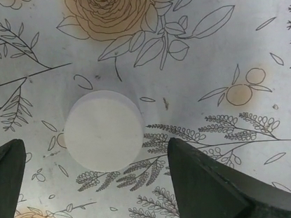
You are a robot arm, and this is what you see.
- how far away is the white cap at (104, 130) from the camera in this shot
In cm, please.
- 13.9 centimetres
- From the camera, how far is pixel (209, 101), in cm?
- 15.2 centimetres
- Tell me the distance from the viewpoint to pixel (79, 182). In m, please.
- 0.166 metres
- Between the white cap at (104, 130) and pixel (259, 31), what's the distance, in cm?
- 8.2 centimetres
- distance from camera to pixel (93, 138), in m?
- 0.141 metres
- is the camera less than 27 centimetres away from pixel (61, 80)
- Yes
